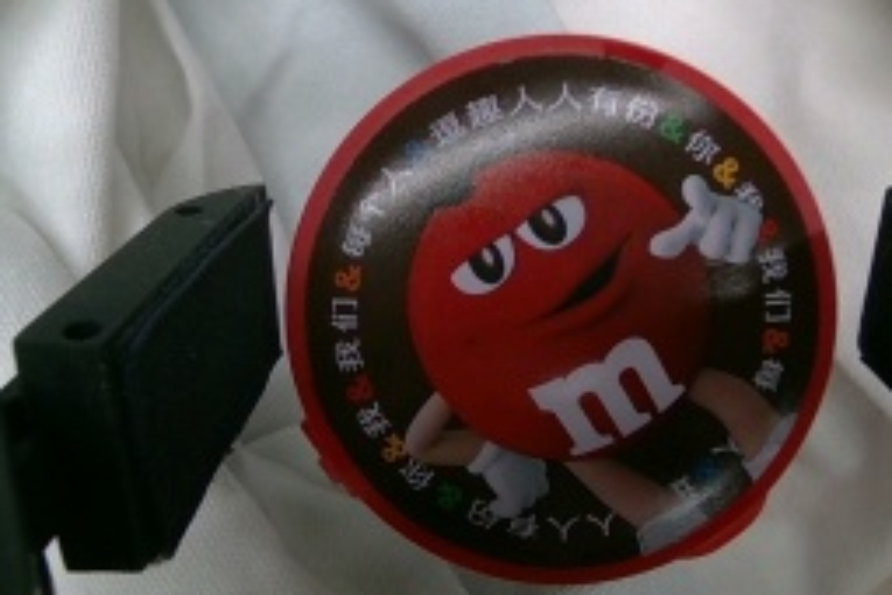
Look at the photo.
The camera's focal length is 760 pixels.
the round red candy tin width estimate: 6.2 centimeters.
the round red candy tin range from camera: 8.5 centimeters.
